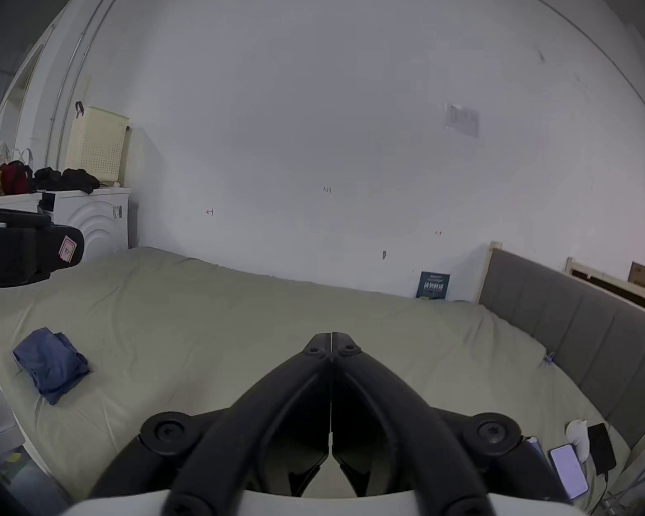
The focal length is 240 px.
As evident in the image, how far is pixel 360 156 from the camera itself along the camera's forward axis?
1103 millimetres

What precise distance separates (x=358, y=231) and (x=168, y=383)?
103.3 centimetres

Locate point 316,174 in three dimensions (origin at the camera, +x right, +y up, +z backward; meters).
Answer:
(-0.033, 0.424, -1.144)

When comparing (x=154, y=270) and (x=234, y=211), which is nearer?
(x=154, y=270)

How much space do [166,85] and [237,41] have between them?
0.58 meters

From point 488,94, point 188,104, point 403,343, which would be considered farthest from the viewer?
point 188,104

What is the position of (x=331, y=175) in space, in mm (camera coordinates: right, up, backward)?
(45, 416, -1138)

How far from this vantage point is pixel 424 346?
695 millimetres

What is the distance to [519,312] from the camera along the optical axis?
0.75 metres

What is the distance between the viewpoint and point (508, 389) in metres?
0.45

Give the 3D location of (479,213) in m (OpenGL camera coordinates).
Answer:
(0.872, 0.231, -1.095)

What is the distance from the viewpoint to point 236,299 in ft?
2.84

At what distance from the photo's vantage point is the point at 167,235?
4.281 feet

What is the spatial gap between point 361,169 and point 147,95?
163.0 cm

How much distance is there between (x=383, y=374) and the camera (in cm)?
7.5

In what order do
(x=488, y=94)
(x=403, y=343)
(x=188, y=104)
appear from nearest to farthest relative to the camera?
(x=403, y=343)
(x=488, y=94)
(x=188, y=104)

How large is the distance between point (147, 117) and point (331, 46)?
4.310 feet

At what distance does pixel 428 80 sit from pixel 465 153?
462mm

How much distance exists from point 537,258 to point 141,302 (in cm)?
206.4

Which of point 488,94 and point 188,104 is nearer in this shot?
point 488,94

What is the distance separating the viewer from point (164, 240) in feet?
4.31

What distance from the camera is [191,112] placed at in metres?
1.11
